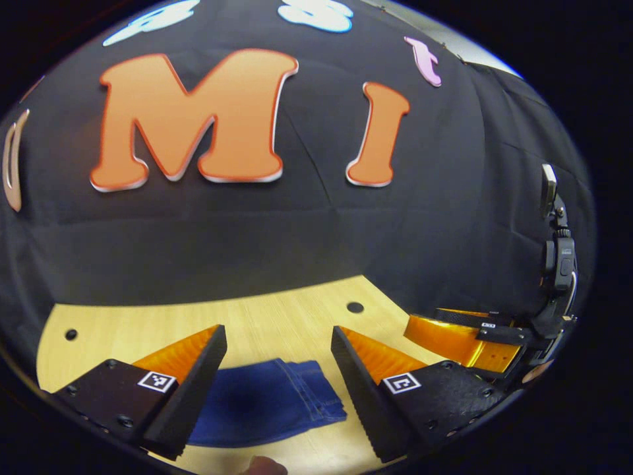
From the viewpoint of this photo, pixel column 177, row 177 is 29.7 centimeters away.
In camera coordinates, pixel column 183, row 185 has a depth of 31.1 centimeters.
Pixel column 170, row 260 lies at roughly 38.0 centimeters from the camera.
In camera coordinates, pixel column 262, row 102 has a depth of 29.1 centimeters.
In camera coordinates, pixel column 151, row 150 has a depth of 24.3 centimeters.
